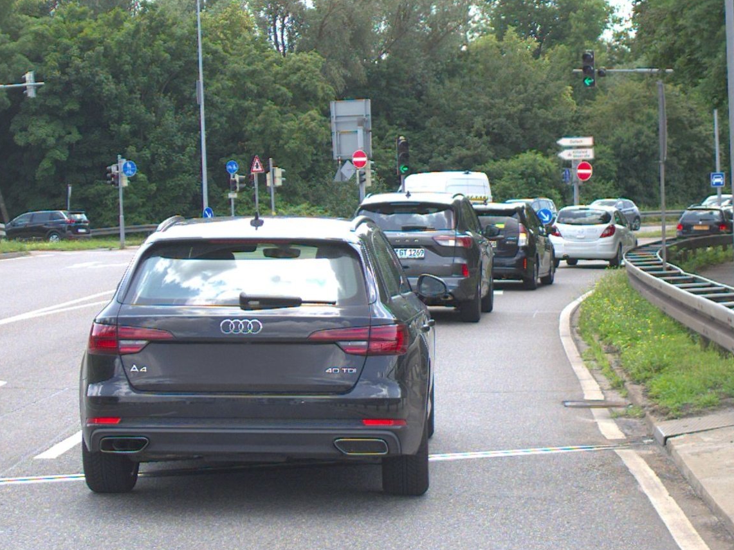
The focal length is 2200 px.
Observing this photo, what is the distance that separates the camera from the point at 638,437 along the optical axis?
14654 millimetres

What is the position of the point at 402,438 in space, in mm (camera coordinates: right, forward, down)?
(165, 10349, 761)

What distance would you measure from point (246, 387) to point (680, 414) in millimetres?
5405

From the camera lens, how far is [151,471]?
1121 centimetres

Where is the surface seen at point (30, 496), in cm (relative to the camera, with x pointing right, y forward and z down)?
(-177, 1158, 116)

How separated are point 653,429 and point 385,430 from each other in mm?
5179

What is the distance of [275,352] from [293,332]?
0.13m

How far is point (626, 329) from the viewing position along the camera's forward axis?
922 inches

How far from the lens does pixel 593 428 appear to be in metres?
15.1

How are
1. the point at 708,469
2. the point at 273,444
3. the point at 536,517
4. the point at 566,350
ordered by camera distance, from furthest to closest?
1. the point at 566,350
2. the point at 708,469
3. the point at 536,517
4. the point at 273,444

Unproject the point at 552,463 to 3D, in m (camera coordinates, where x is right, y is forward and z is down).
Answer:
(1.10, 13.19, 1.12)

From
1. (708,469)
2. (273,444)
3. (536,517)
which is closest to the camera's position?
(273,444)

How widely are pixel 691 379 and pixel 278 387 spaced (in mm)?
7545

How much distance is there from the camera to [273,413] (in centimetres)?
1019

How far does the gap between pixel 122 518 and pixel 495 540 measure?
186 centimetres

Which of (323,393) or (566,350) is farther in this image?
(566,350)

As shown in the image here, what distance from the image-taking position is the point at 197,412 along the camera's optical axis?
33.7 feet

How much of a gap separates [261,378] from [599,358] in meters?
11.9

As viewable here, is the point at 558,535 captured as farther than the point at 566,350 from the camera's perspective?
No

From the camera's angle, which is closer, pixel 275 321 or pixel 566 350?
pixel 275 321

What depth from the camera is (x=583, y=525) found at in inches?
419

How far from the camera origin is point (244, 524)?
10.5 meters

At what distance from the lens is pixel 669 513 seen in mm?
10933
